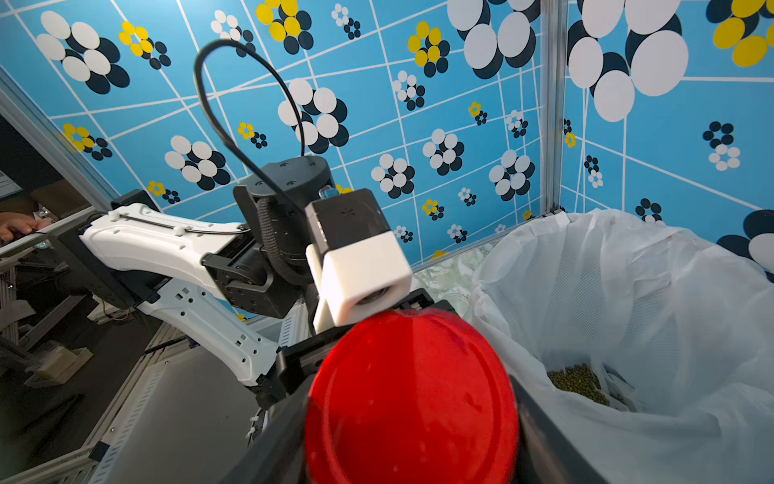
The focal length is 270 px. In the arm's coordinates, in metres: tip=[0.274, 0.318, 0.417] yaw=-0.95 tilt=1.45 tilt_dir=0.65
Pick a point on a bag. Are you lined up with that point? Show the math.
Bag: at (627, 293)
Where the gripper would land if lowered vertically: (403, 390)
Offset right in the picture ≈ 0.242 m
Offset up in the picture ≈ 0.201 m
Picture right, in the arm's axes = (cos(yaw), sin(yaw)) = (cos(-0.95), sin(-0.95)) = (0.582, -0.813)
Picture up, in the arm's axes = (-sin(yaw), cos(yaw)) = (0.813, 0.582)
Move = offset right * picture right + offset up * picture up = 0.242 * (0.582, -0.813) + 0.201 * (0.813, 0.582) = (0.304, -0.080) m
Goal = tip + move = (0.274, 0.318) + (0.304, -0.080) = (0.578, 0.238) m
Length of the move = sqrt(0.304^2 + (-0.080)^2) = 0.314 m
Lined up (within 0.02 m)? 0.314 >= 0.02, so no
